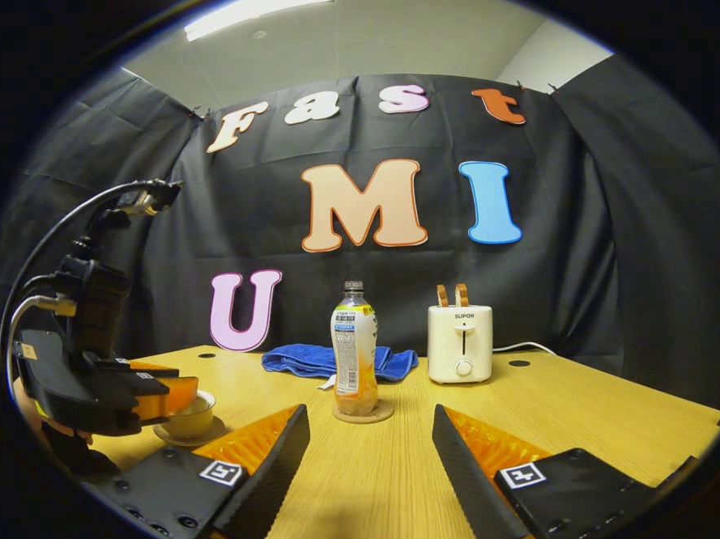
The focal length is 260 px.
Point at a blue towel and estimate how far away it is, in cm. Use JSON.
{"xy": [303, 358], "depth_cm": 60.2}
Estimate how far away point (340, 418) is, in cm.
35.0
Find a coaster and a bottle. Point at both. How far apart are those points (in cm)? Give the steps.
Coaster: at (382, 409), depth: about 37.6 cm
Bottle: at (354, 320), depth: about 33.8 cm
Offset in the image plane: about 17.3 cm
Depth offset = 37.6 - 33.8 = 3.8 cm
Distance = sqrt(offset in the image plane^2 + depth offset^2) = sqrt(17.3^2 + 3.8^2) = 17.7 cm
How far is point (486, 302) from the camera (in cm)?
69.6
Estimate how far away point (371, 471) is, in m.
0.22
